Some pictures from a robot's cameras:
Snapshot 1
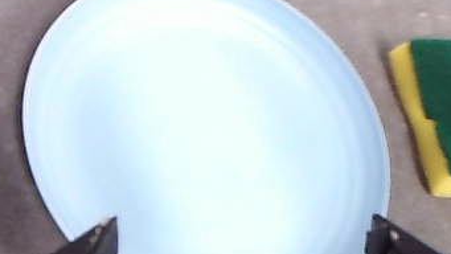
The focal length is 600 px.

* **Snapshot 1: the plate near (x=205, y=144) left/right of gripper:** left
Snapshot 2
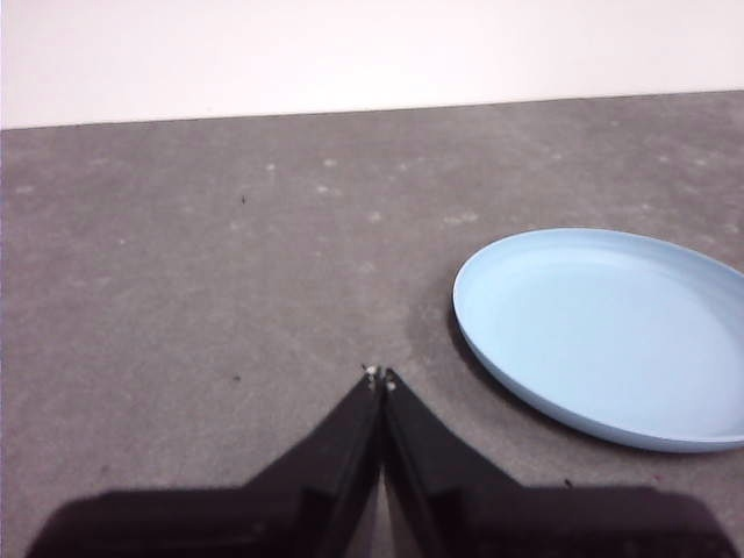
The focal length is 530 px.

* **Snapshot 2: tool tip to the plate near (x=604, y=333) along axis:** 7 inches
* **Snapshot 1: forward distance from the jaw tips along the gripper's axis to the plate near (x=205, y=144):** 8 inches
